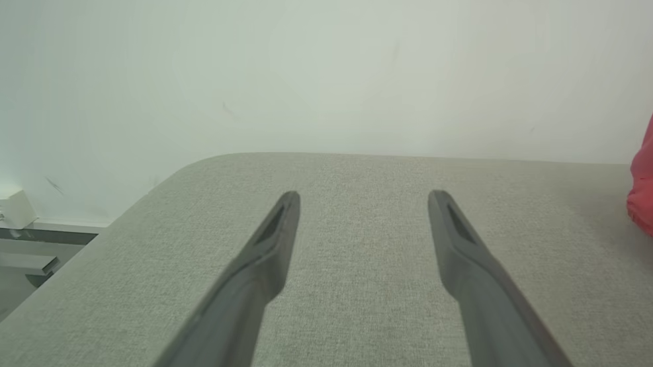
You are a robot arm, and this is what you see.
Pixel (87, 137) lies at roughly 75.0 centimeters from the camera.
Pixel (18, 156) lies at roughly 81.2 centimeters from the camera.
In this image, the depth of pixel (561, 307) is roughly 21.4 centimeters.
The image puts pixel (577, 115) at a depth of 54.8 centimeters.
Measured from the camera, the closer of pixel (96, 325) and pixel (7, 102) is pixel (96, 325).
